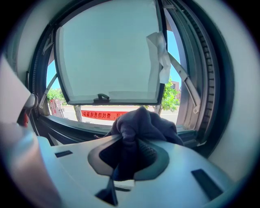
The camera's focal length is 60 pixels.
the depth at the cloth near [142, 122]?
~9.4 centimetres
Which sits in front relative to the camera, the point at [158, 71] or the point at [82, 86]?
The point at [158, 71]
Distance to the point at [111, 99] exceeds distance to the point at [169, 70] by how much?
~20.3 centimetres
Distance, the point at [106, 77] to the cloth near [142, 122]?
~36.9 centimetres
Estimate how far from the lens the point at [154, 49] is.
~23.4 centimetres
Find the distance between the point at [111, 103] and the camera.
~41.1 centimetres
